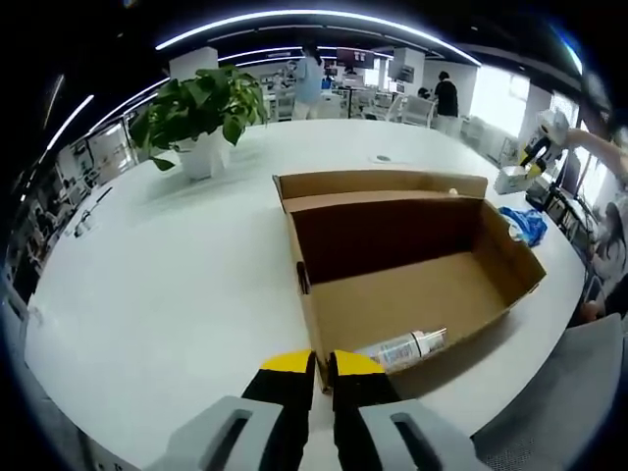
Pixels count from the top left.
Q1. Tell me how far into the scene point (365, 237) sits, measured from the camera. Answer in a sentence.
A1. The camera sees point (365, 237) at a depth of 23.4 centimetres.

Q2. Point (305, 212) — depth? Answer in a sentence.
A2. Point (305, 212) sits 19.6 centimetres from the camera.

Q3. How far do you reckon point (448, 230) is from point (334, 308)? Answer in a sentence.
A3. Between point (448, 230) and point (334, 308), the distance is 20.1 centimetres.

